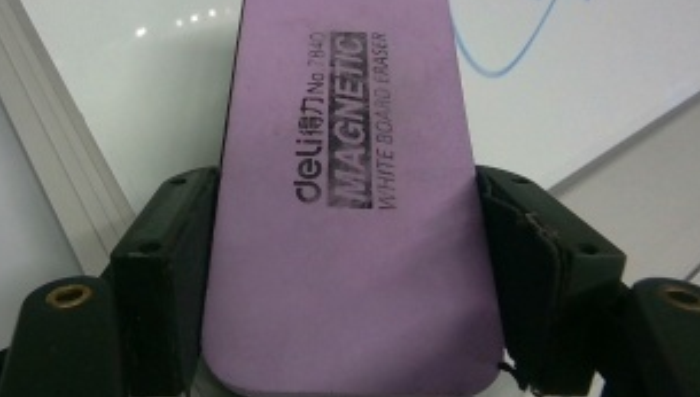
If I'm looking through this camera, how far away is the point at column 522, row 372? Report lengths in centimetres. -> The distance between the lens and the point at column 522, row 372 is 8.2 cm.
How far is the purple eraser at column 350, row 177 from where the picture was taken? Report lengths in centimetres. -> Measured from the camera, the purple eraser at column 350, row 177 is 9.3 cm away.
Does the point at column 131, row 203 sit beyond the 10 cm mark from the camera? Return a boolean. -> True
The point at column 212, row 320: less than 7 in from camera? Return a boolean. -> True
